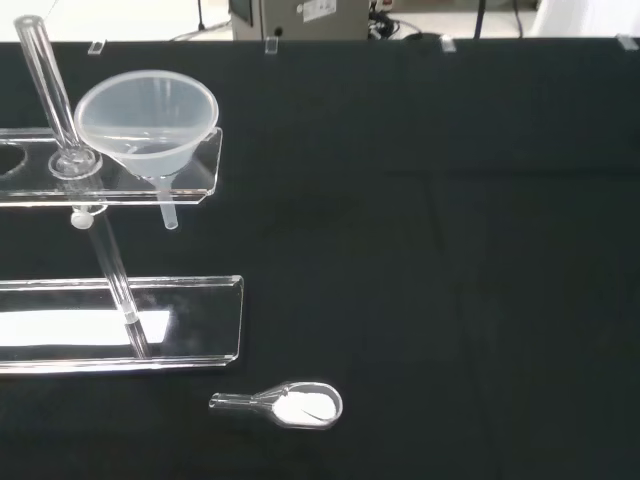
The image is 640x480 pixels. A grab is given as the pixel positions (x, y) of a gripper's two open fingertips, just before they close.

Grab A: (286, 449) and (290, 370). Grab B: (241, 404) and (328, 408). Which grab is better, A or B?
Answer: A

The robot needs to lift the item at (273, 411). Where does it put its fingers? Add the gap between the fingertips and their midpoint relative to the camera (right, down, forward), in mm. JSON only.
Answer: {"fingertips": [[290, 441], [293, 377]], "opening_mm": 56, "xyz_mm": [-25, 135, 494]}

